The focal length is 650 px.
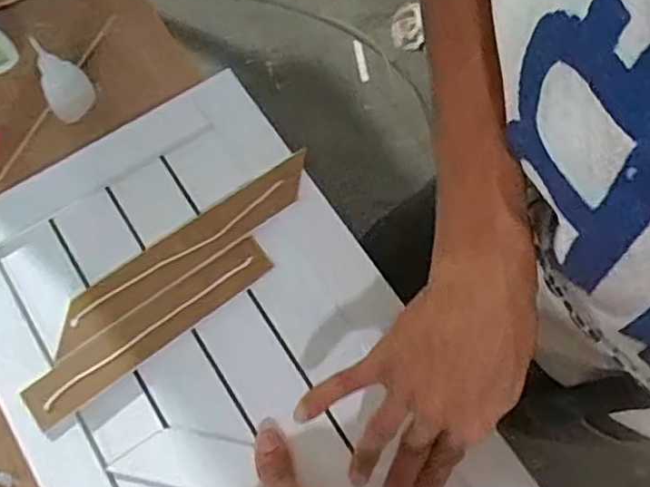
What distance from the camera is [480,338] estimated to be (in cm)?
35.3

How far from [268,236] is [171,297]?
8.4cm

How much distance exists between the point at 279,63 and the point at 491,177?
1.451 m

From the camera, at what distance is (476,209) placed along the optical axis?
0.351 m

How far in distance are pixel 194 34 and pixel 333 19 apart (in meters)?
0.379

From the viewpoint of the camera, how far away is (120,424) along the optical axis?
1.490 ft

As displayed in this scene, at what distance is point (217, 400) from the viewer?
1.510ft

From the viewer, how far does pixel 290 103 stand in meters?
1.656

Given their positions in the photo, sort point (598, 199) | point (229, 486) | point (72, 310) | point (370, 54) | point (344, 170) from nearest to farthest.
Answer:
point (598, 199)
point (229, 486)
point (72, 310)
point (344, 170)
point (370, 54)

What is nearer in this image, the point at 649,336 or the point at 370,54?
the point at 649,336

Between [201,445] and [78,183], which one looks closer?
[201,445]

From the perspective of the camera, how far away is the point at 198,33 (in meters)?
1.673

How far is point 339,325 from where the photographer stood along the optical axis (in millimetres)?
473

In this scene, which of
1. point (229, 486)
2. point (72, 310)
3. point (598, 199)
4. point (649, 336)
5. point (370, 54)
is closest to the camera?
point (598, 199)

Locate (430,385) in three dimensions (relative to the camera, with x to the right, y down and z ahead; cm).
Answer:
(6.0, 8.0, 36.5)

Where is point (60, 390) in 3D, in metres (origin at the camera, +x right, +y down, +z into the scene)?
(-0.183, 0.102, 0.456)

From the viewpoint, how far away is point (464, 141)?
35.2cm

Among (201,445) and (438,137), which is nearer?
(438,137)

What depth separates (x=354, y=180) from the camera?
1563 mm

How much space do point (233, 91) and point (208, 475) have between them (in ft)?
1.015

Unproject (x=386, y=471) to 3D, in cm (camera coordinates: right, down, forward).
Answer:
(4.0, 14.8, 42.1)

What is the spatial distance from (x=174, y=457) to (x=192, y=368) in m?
0.061

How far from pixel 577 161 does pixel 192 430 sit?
32.5 centimetres
